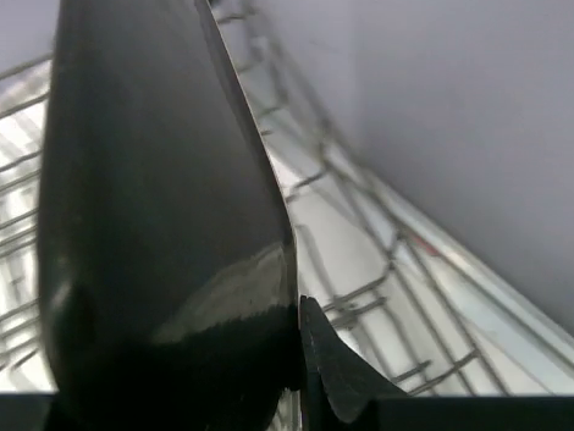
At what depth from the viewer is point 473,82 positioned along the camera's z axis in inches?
11.39

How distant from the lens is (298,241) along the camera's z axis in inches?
15.86

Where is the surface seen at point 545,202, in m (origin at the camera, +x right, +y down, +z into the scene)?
(0.162, -0.008, 0.301)

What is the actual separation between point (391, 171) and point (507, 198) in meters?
0.117

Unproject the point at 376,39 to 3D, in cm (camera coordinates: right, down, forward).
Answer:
(6.1, -11.9, 33.6)

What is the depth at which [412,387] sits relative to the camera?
1.112 ft

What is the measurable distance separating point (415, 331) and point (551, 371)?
104 millimetres

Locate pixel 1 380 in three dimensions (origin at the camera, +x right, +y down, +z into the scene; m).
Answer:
(-0.227, 0.131, 0.374)

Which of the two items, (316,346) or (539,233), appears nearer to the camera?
(316,346)

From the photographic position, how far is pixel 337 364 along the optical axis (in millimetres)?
91

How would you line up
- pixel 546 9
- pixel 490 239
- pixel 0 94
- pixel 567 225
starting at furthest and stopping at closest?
1. pixel 0 94
2. pixel 490 239
3. pixel 567 225
4. pixel 546 9

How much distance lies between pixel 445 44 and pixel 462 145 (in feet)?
0.243

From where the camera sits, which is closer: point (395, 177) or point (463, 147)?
point (463, 147)

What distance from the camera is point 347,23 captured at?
13.82 inches

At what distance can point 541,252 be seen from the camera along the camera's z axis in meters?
0.332

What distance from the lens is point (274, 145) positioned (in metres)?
0.451

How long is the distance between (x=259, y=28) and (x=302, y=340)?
38.8 centimetres

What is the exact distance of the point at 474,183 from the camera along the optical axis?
0.345 meters

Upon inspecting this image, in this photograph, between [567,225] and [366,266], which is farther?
[366,266]

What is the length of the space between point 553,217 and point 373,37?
0.554ft

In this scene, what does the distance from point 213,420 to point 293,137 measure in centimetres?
39.5

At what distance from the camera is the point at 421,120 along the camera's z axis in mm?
353

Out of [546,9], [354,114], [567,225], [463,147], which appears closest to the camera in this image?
[546,9]
